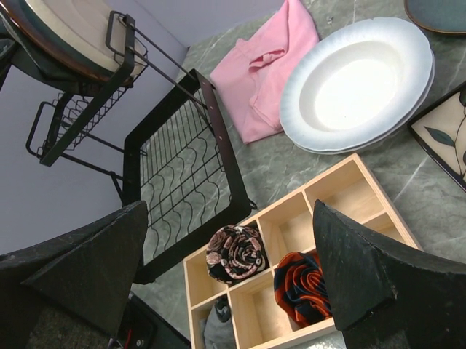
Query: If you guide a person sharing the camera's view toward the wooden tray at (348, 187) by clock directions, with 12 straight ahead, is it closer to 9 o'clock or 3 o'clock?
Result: 3 o'clock
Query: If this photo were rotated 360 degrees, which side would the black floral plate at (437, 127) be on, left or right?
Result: right
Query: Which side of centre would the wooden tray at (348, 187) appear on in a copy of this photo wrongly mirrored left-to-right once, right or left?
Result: left
